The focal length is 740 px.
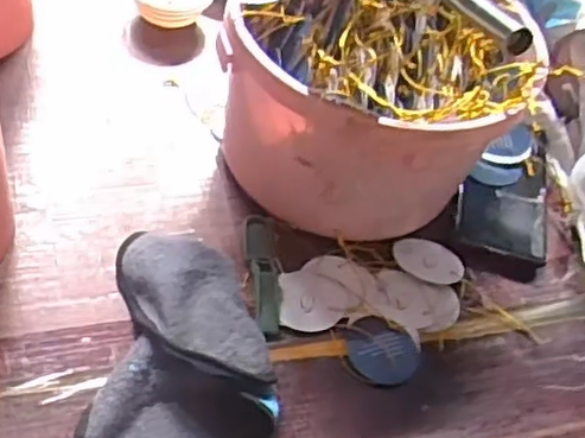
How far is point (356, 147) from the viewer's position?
49.2 cm

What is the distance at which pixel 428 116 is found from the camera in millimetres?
508

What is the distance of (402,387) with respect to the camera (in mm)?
516

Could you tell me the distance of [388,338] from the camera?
1.739ft

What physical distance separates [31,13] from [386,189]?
15.20 inches

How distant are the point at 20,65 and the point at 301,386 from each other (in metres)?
0.38

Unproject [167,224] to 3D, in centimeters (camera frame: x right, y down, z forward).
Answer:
(-9.6, 0.5, 56.1)

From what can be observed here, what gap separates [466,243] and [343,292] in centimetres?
11.8

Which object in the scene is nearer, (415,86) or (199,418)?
(199,418)

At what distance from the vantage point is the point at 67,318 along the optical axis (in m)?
0.49

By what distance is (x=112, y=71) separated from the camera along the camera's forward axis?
2.225 ft

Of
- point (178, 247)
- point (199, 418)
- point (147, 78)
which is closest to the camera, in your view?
point (199, 418)

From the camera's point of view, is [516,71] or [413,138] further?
[516,71]

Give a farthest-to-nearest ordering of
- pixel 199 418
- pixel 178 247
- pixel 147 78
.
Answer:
pixel 147 78 > pixel 178 247 > pixel 199 418

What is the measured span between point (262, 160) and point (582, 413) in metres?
0.28

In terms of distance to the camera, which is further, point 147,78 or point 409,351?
point 147,78

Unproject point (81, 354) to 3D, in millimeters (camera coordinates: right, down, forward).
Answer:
(-140, 90, 470)

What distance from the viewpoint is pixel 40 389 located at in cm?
44.5

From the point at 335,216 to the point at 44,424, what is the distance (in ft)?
0.84

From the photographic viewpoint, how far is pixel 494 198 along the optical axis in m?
0.65

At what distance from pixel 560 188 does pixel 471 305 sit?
0.544 feet

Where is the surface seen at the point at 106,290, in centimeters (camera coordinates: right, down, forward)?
(-13.2, 5.0, 50.8)

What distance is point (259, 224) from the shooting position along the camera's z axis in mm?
566
